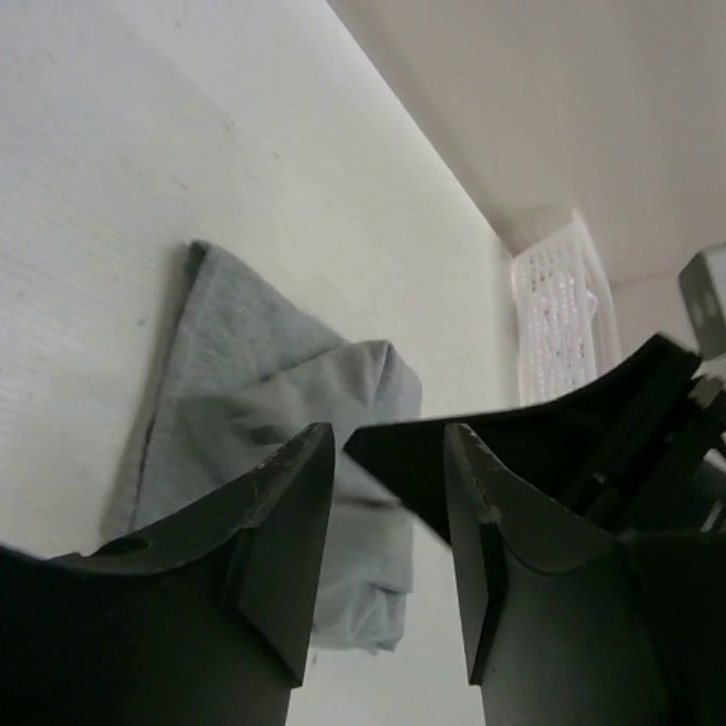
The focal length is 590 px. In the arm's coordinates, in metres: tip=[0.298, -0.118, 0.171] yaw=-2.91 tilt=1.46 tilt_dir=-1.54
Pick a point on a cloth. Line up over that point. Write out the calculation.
Cloth: pixel (256, 371)
Where the gripper would land: (25, 508)
Gap right in the image ≈ 0.098 m
Gap up in the image ≈ 0.096 m
Image right, in the arm's axes = (cos(yaw), sin(yaw)) = (cos(-2.91), sin(-2.91)) = (-0.973, -0.230)
Image up, in the arm's axes = (-sin(yaw), cos(yaw)) = (0.230, -0.973)
Move = gap right × image right + gap up × image up = 0.098 × (-0.973, -0.230) + 0.096 × (0.230, -0.973) = (-0.073, -0.116) m
Target = tip + move = (0.298, -0.118) + (-0.073, -0.116) = (0.225, -0.234) m
Length of the move = √((-0.073)² + (-0.116)²) = 0.137 m
Lined up before the move (within 0.02 m)? 0.137 ≥ 0.02, so no
